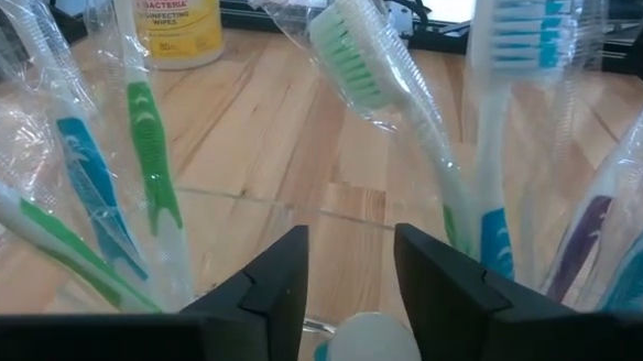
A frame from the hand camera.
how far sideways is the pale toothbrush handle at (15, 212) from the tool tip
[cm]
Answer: left 8.1
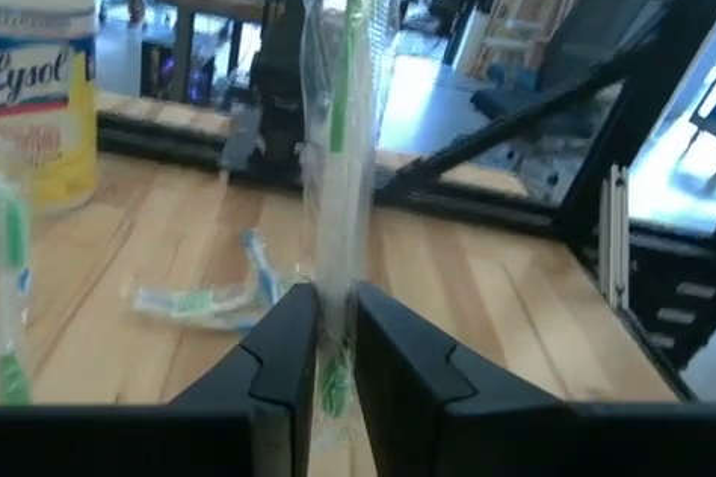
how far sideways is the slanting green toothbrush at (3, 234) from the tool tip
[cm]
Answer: left 9.8
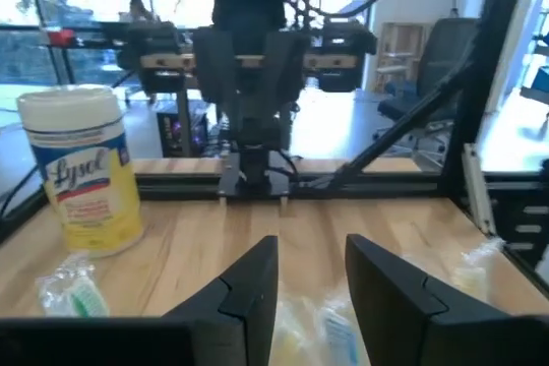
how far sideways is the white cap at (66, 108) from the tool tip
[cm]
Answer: left 25.7
